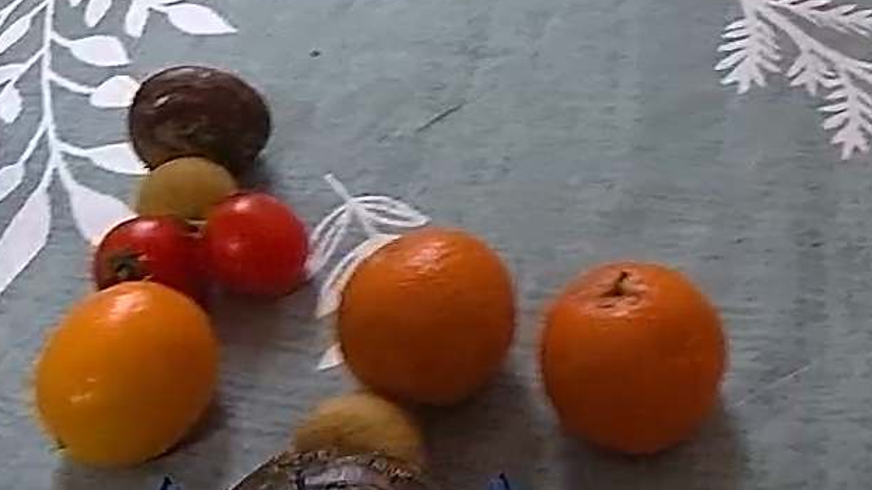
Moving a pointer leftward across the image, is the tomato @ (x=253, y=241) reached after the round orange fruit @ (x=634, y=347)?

yes

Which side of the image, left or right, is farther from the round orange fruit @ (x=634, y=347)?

left

